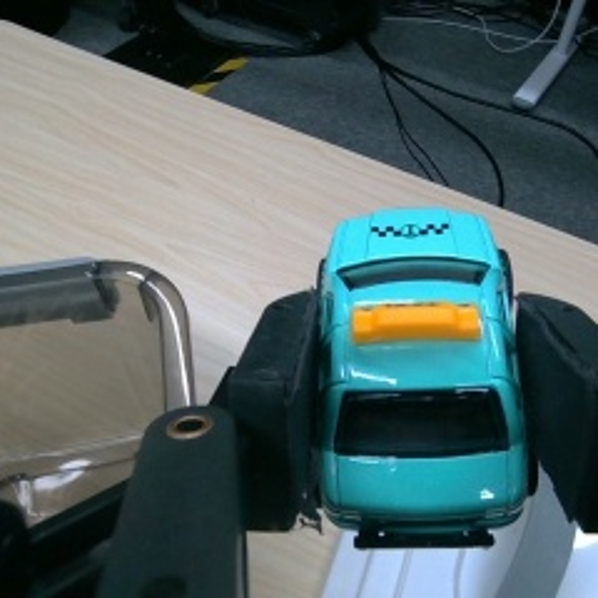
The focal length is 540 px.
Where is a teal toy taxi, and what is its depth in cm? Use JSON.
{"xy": [417, 374], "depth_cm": 8.7}
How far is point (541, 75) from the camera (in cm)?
167.7
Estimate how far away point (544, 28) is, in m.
1.938
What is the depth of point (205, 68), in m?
1.645
